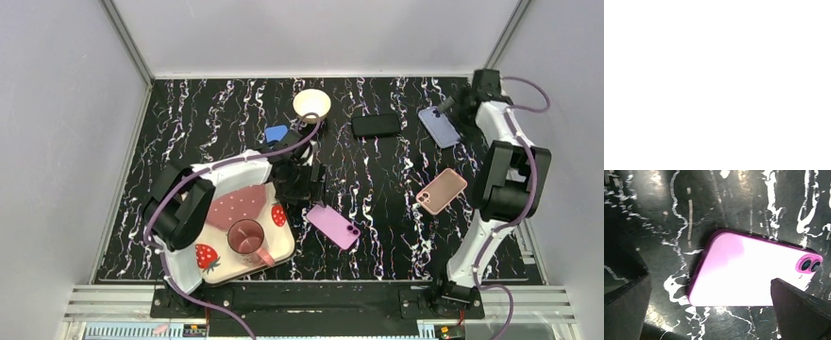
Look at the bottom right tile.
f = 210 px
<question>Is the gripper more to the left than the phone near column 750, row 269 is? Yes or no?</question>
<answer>Yes.</answer>
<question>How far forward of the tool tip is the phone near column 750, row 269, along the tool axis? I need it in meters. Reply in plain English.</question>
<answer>The remaining forward travel before the fingers are even with the phone near column 750, row 269 is 0.027 meters.</answer>
